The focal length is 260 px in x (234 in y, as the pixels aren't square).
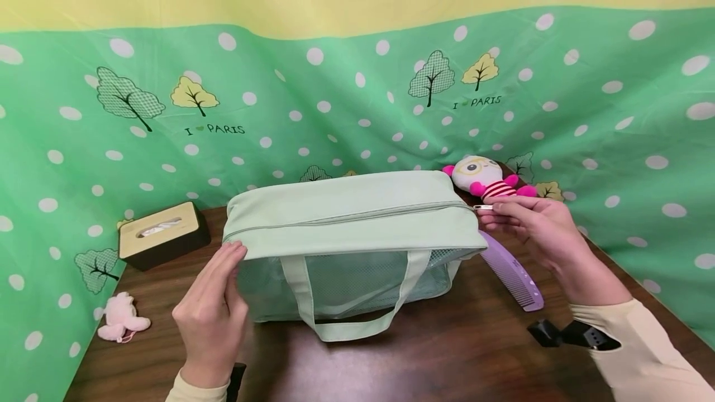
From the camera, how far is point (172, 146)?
0.54m

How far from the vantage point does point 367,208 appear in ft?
1.13

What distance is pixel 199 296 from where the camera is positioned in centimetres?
25.4

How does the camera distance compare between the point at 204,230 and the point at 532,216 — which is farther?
the point at 204,230

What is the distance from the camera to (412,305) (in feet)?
1.55

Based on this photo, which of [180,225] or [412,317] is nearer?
[412,317]

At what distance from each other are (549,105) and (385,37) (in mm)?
376

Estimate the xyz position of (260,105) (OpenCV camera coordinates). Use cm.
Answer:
(-17.3, -21.0, 51.2)

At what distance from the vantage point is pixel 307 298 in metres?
0.34

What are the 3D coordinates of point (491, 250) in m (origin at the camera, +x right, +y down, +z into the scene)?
(0.299, 0.113, 0.544)

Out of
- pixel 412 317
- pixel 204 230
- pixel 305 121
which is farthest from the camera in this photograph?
pixel 204 230

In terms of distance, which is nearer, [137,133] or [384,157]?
[137,133]

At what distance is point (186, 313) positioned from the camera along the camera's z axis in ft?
0.82

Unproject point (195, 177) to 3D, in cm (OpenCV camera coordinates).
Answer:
(-35.7, -6.4, 60.8)

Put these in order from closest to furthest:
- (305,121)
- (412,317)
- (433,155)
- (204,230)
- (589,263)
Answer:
(589,263) < (412,317) < (305,121) < (204,230) < (433,155)

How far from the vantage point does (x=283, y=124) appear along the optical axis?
561 millimetres

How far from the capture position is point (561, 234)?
0.28 metres

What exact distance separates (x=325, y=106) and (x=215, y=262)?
36.7 centimetres

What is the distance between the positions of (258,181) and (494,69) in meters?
0.61

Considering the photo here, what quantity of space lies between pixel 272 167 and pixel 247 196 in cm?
27.9

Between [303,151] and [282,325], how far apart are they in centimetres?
41.8

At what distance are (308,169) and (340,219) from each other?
0.37m

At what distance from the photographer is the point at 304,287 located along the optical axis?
12.70 inches
